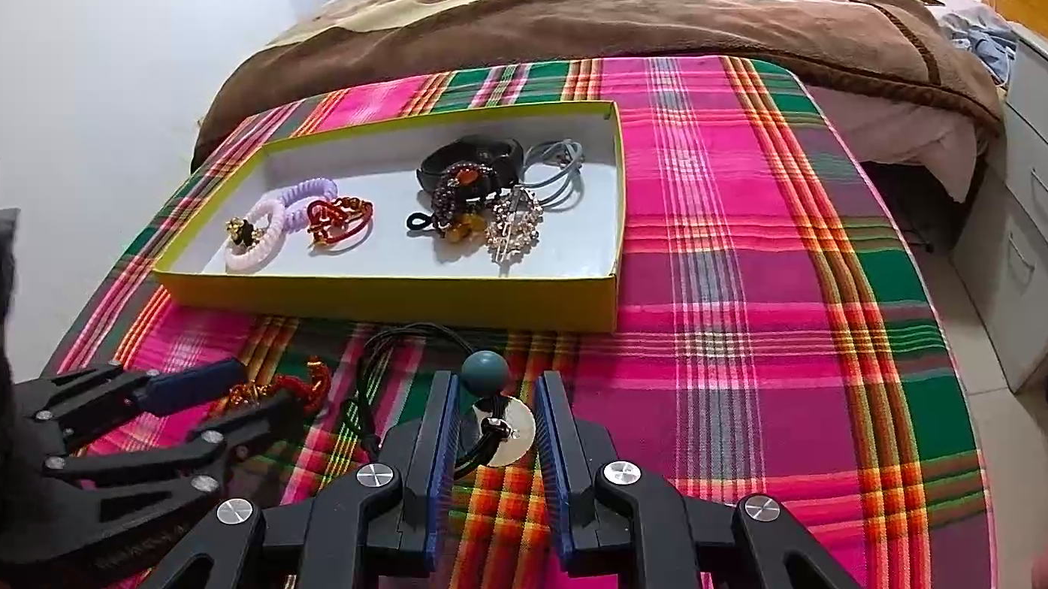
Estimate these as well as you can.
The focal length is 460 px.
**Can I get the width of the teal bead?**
Around 13 millimeters.

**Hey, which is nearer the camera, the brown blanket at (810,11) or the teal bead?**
The teal bead.

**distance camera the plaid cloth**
Around 160 millimeters.

